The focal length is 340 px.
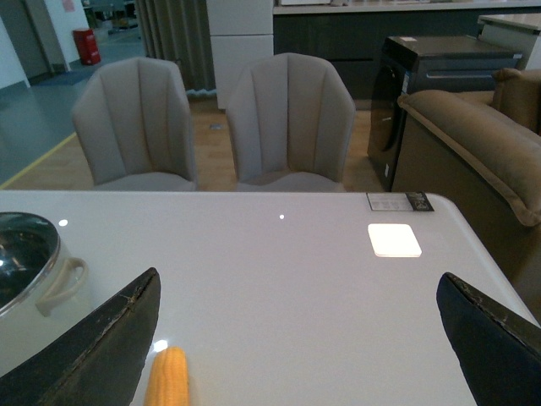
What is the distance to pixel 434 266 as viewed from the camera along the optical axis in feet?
1.993

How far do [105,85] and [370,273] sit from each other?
3.859 feet

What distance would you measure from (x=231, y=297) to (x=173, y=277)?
11.6 cm

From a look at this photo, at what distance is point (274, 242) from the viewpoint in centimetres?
66.5

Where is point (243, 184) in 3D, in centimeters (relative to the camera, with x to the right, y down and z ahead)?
(-10.9, -9.0, 136.7)

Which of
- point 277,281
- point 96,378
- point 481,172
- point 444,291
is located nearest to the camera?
point 96,378

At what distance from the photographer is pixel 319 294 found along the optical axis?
549mm

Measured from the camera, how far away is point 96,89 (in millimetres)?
1236

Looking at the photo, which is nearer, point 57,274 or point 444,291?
point 444,291

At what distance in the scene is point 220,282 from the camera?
0.575 metres

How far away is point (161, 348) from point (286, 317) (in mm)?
184

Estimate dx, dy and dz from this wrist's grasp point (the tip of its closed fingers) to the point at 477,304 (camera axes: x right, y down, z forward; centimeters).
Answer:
(4.4, 0.2, -1.7)

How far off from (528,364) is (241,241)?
61.1cm

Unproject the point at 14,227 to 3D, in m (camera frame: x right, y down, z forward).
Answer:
(-0.356, 0.029, 0.464)

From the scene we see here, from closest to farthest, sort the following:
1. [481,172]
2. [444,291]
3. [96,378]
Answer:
[96,378] → [444,291] → [481,172]

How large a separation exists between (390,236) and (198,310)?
0.398 m

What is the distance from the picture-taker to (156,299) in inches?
3.85

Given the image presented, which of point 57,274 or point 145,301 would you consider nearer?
point 145,301

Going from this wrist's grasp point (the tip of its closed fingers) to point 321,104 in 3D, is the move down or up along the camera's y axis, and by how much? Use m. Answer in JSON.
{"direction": "up", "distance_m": 0.395}

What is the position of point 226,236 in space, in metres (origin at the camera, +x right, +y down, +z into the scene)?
(-0.089, 0.060, 0.682)

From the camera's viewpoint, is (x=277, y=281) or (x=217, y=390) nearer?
(x=217, y=390)

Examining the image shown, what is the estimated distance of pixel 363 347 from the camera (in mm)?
467

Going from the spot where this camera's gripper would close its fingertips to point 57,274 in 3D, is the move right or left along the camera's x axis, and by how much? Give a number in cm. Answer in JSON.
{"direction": "left", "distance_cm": 26.3}

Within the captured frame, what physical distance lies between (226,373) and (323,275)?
0.236 metres

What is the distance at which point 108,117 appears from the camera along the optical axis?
4.214ft

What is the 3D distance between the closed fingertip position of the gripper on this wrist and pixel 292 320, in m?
0.432

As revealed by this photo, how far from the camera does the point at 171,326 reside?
492 millimetres
